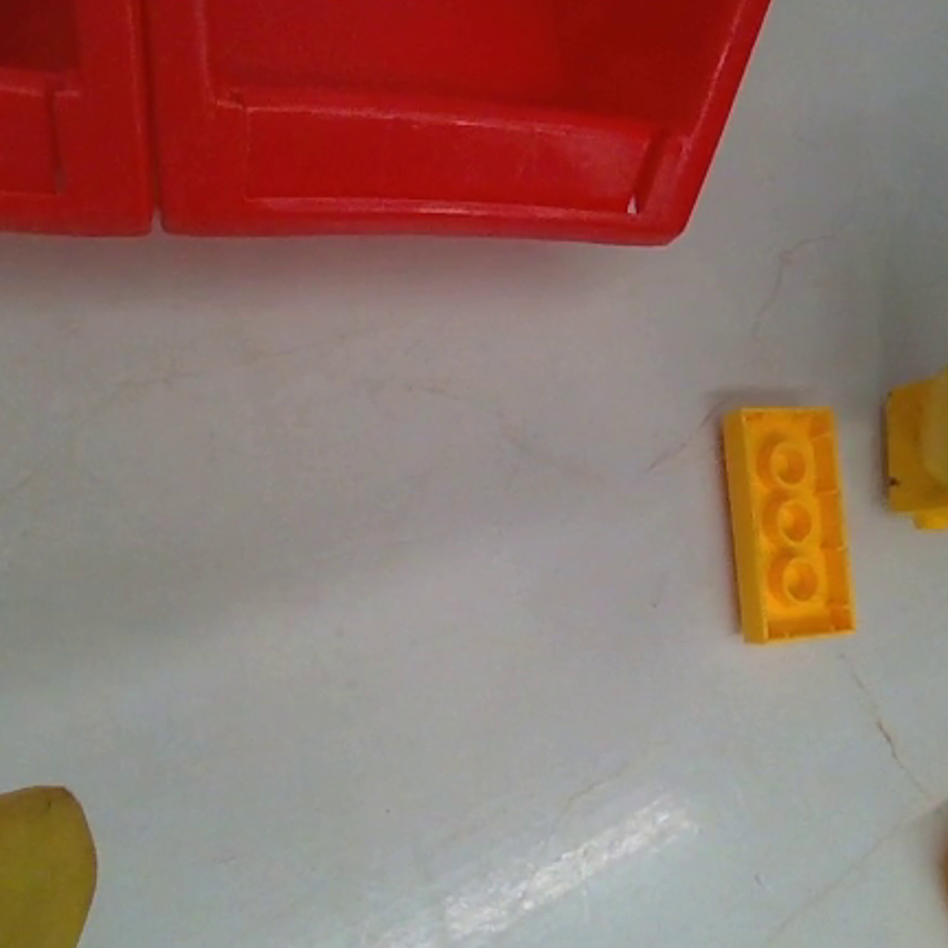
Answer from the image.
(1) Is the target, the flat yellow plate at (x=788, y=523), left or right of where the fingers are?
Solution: right
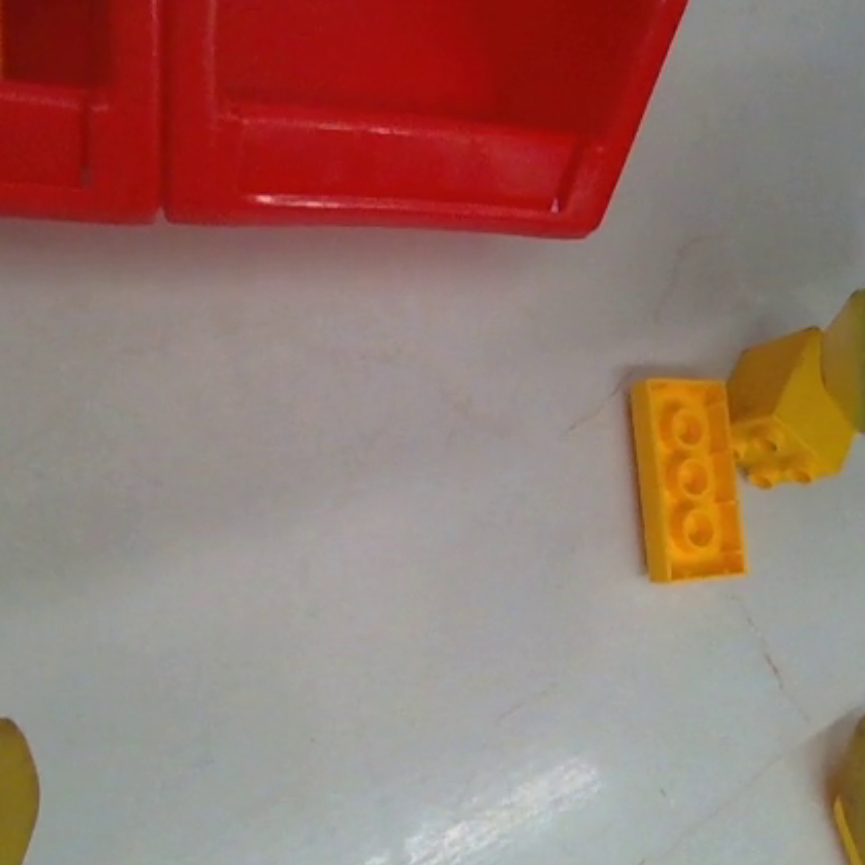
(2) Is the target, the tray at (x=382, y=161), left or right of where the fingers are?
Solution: left
